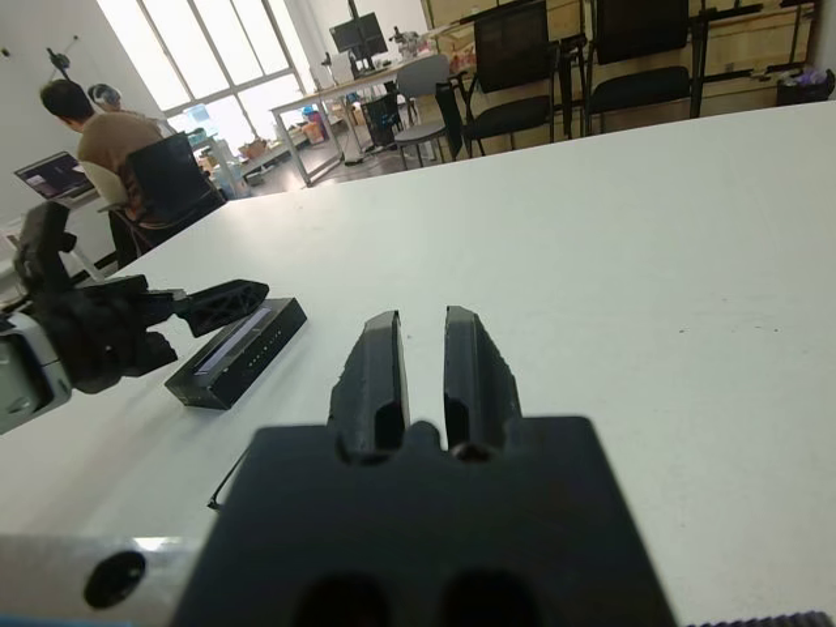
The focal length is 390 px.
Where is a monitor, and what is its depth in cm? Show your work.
Pixel: (56, 175)
Edges: (45, 160), (59, 195)
Apparent size = √((59 - 45)² + (195 - 160)²) = 38 px
True size ≈ 22.3 cm
Depth = focal length × true size / apparent size = 390 × 22.3 / 38 = 228.9 cm
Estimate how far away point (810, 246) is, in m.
0.27
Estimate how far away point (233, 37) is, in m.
4.00
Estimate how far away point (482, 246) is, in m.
0.41
